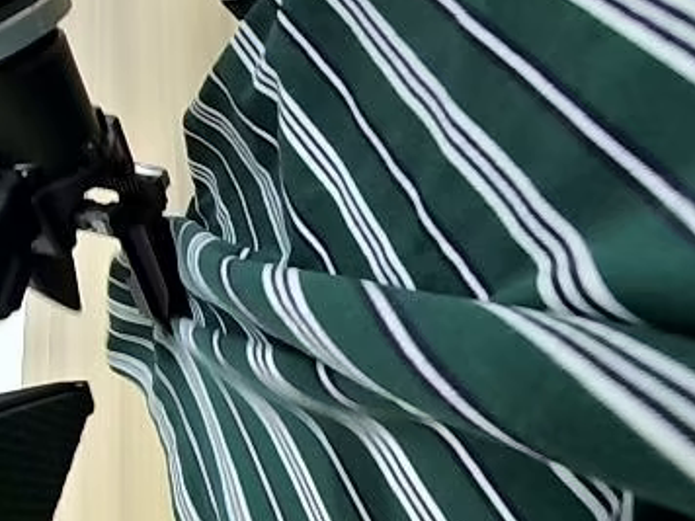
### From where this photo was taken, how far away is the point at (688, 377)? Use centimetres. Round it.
8 cm

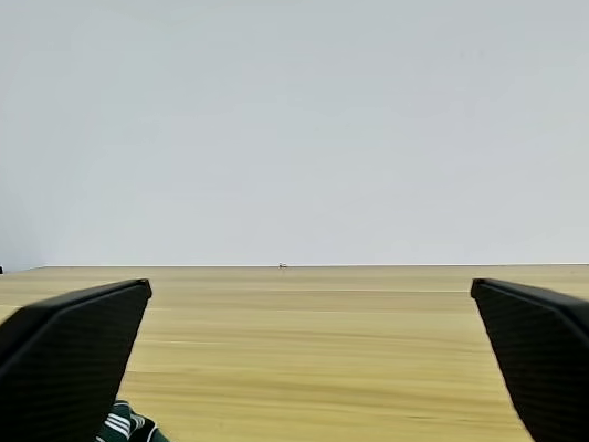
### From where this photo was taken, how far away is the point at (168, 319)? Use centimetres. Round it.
45 cm

